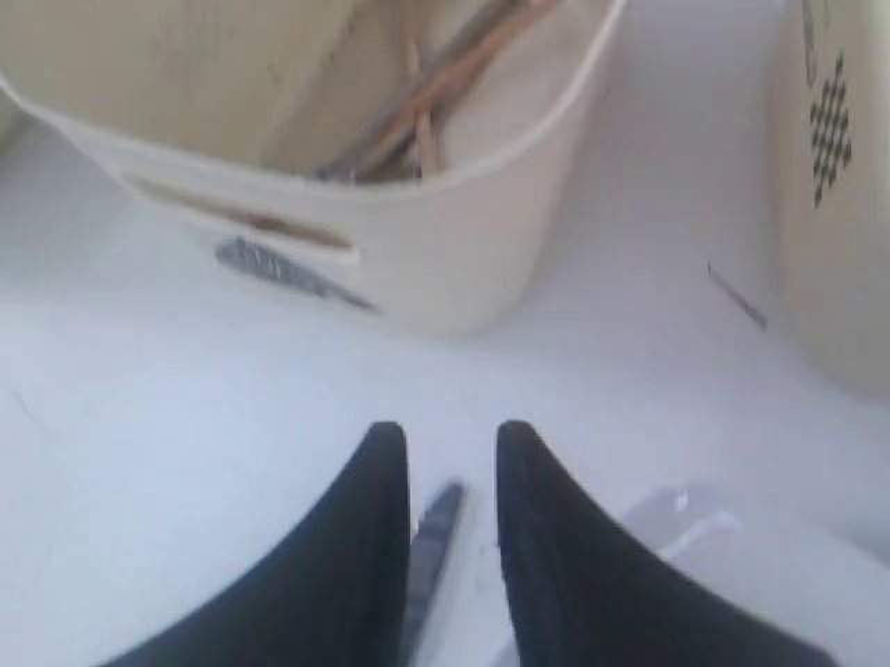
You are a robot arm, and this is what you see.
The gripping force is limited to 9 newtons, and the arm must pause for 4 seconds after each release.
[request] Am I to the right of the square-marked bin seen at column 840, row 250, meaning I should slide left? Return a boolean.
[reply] False
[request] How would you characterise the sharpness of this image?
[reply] Soft and rather blurry.
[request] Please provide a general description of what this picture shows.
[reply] Two black gripper fingers are positioned over a white surface with a dark elongated object between them, while a beige bin holding brown stick-like items and part of another beige container are visible beyond.
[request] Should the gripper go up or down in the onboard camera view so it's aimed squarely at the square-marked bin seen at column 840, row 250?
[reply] Up.
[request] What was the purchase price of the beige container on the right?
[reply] The photo cannot show that.
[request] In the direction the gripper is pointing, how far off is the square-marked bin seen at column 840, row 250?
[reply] 11.7 cm.
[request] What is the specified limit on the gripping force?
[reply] The gripping force is limited to 9 newtons.
